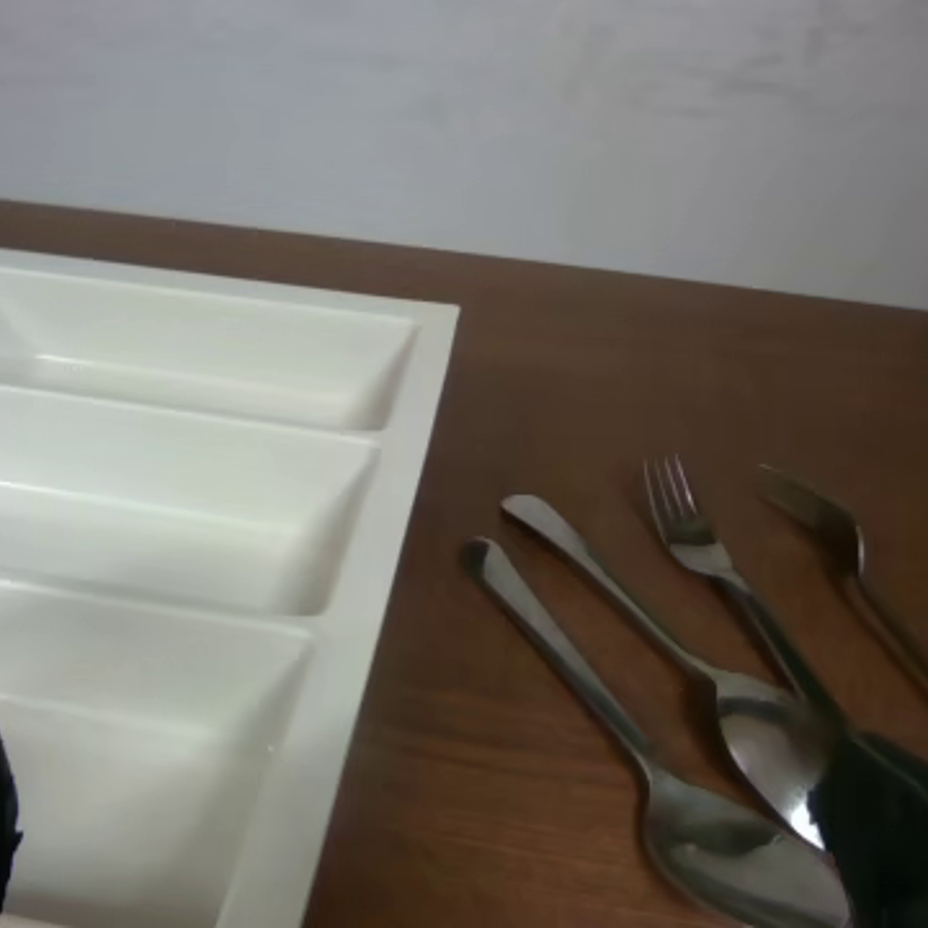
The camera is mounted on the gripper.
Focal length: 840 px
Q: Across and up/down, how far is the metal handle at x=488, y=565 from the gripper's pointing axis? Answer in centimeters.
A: right 2.9 cm, down 11.6 cm
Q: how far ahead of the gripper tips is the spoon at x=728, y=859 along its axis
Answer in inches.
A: 4.3 in
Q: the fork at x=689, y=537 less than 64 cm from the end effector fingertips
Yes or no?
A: yes
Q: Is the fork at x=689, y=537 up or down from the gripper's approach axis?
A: down
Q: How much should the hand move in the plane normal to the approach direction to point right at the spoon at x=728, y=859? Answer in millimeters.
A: right 96 mm, down 146 mm
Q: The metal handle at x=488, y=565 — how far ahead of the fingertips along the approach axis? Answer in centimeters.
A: 23.1 cm
